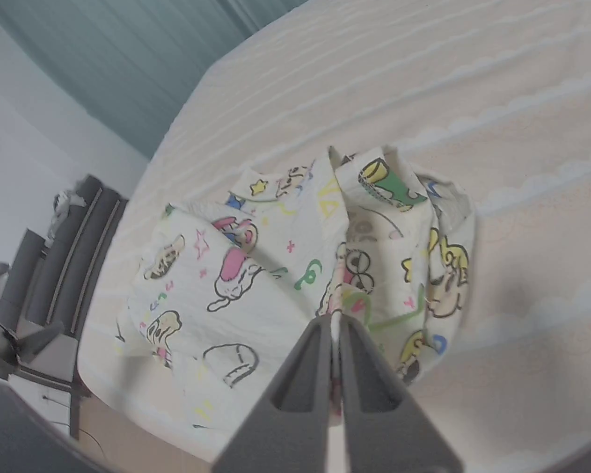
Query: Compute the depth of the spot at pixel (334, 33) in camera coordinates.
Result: 39.4 centimetres
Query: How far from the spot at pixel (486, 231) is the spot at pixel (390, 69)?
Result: 23.6 centimetres
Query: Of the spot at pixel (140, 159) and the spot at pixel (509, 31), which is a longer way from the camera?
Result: the spot at pixel (140, 159)
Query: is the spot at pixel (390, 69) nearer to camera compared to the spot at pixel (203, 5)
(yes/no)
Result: yes
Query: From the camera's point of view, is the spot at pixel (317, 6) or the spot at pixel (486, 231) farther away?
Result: the spot at pixel (317, 6)
